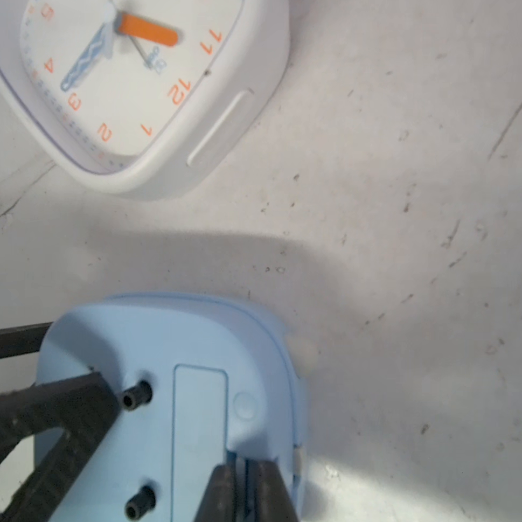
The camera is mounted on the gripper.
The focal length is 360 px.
In the gripper's frame, what is the left/right and up/down move toward the white clock?

Left: 3.6 cm, up: 9.6 cm.

What's the remaining forward stroke to the white clock?

7.4 cm.

